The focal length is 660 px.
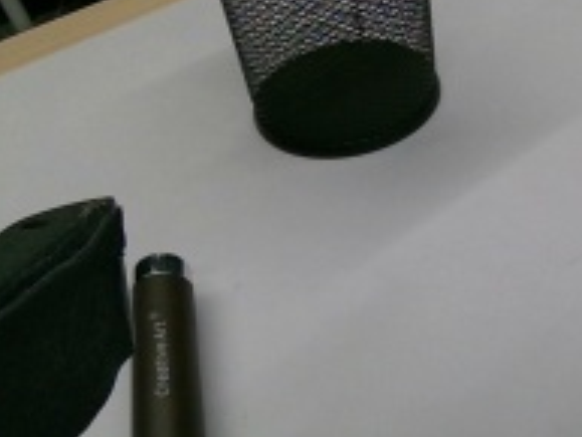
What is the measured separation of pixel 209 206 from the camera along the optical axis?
0.830 ft

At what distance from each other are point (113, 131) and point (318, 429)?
185 mm

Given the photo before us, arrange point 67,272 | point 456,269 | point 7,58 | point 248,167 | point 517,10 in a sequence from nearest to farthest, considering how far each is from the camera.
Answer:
1. point 67,272
2. point 456,269
3. point 248,167
4. point 517,10
5. point 7,58

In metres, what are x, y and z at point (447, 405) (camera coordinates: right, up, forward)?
(0.042, -0.050, 0.170)

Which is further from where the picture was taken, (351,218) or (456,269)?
(351,218)

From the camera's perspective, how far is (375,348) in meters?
0.189

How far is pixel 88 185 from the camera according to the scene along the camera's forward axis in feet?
0.915

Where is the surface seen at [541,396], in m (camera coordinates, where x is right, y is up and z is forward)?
(0.066, -0.047, 0.164)

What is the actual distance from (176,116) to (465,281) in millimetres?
165

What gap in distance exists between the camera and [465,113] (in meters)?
0.262

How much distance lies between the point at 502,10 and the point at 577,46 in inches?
2.00

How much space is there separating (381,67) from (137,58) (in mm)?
163

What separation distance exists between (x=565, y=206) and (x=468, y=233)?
0.116 ft

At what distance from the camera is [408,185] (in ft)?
0.778

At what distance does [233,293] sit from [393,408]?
0.069m

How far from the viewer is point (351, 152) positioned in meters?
0.257

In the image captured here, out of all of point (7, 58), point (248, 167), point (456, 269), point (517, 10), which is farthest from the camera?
point (7, 58)

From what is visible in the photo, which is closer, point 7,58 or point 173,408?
point 173,408

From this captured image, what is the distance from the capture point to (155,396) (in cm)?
17.7

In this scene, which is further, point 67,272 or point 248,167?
point 248,167

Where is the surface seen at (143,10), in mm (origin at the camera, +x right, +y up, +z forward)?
(-86, 125, 410)

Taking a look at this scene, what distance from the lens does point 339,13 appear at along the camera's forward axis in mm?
223

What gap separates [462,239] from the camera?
212 mm
